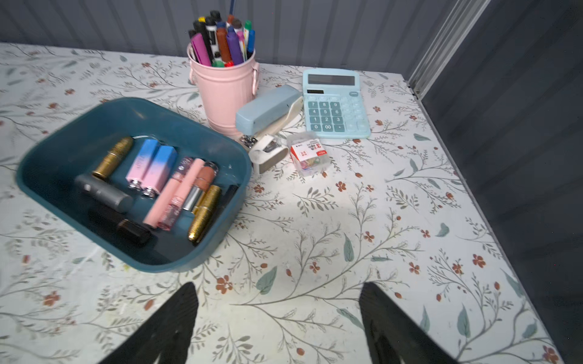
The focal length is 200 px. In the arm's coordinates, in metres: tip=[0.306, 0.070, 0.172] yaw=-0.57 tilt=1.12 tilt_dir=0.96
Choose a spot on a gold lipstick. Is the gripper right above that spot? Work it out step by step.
Gold lipstick: pixel (113, 156)
Where the gripper would land: (272, 324)
Gap right in the image ≈ -0.241 m
Gap up in the image ≈ 0.187 m
Image right, in the arm's axes = (cos(yaw), sin(yaw)) = (cos(-0.57), sin(-0.57)) = (0.842, -0.540)
Image up, in the arm's axes = (-sin(yaw), cos(yaw)) = (0.540, 0.842)
Move = gap right × image right + gap up × image up = -0.241 × (0.842, -0.540) + 0.187 × (0.540, 0.842) = (-0.102, 0.288) m
New position = tip + move = (0.306, 0.070) + (-0.102, 0.288) = (0.204, 0.358) m
Distance to move = √((-0.102)² + 0.288²) = 0.306 m
Lined up (within 0.02 m)? 0.306 ≥ 0.02, so no
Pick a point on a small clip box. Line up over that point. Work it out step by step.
Small clip box: pixel (311, 153)
Where the gripper would land: (272, 324)
Gap right in the image ≈ 0.053 m
Gap up in the image ≈ 0.207 m
Image right, in the arm's axes = (cos(yaw), sin(yaw)) = (cos(-0.57), sin(-0.57)) = (0.842, -0.540)
Image up, in the arm's axes = (-sin(yaw), cos(yaw)) = (0.540, 0.842)
Move = gap right × image right + gap up × image up = 0.053 × (0.842, -0.540) + 0.207 × (0.540, 0.842) = (0.156, 0.146) m
New position = tip + move = (0.306, 0.070) + (0.156, 0.146) = (0.462, 0.216) m
Distance to move = √(0.156² + 0.146²) = 0.214 m
Lined up to begin with (within 0.02 m)? 0.214 ≥ 0.02, so no
